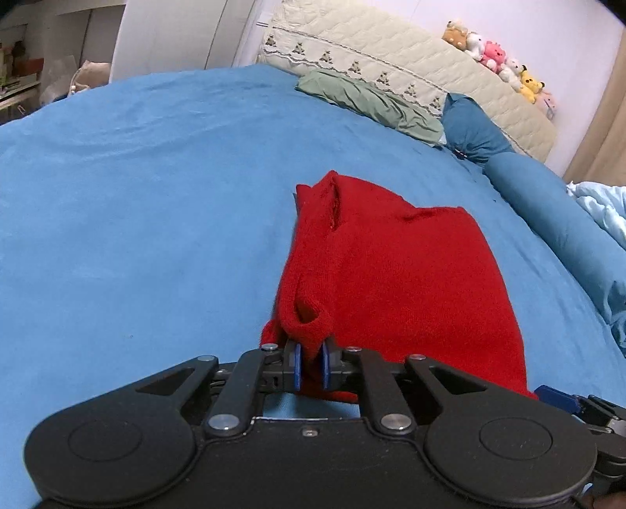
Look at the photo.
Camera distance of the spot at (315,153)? Around 0.391 m.
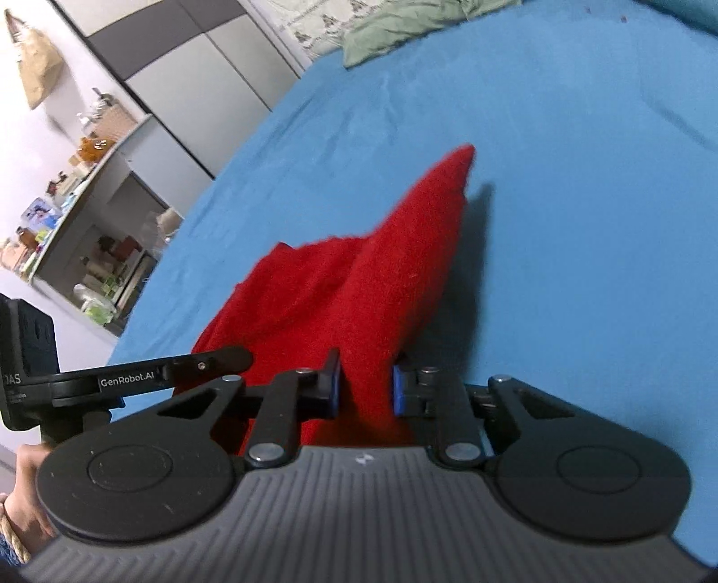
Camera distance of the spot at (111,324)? Around 0.878 m.
